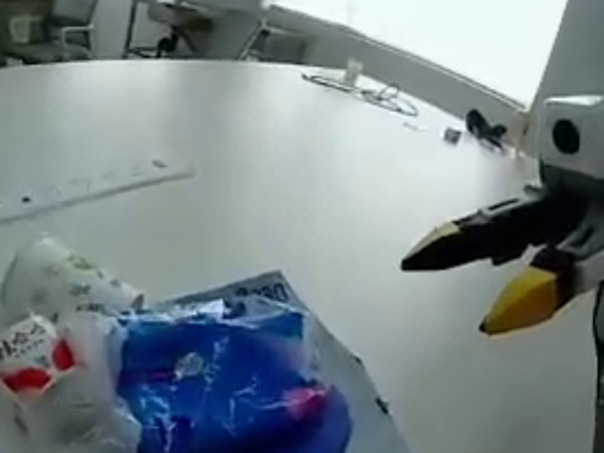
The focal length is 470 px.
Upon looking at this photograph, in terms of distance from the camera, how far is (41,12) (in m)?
2.717

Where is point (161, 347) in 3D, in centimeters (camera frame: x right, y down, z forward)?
(-6.8, 5.9, 21.7)

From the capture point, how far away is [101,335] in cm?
19.8

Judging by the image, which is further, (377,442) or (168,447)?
(377,442)

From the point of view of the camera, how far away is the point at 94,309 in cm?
26.2

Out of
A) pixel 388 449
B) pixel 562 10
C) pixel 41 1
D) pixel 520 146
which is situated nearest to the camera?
pixel 388 449

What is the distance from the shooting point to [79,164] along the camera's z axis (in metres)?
0.525

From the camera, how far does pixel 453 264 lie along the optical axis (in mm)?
312

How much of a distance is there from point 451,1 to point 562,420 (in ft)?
7.844

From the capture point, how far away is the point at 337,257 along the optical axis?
0.514 m

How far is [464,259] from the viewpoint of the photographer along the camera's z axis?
31.1 cm

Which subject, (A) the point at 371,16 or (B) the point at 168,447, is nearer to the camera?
(B) the point at 168,447

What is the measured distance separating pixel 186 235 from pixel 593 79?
220.1 cm

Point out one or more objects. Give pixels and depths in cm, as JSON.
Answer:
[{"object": "red label", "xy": [43, 369], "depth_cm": 20.4}]

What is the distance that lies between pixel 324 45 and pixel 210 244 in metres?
2.466

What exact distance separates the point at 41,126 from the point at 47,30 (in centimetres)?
268.3

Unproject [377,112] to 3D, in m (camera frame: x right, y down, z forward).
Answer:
(0.232, -0.342, 1.377)

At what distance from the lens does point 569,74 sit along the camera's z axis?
193.2cm
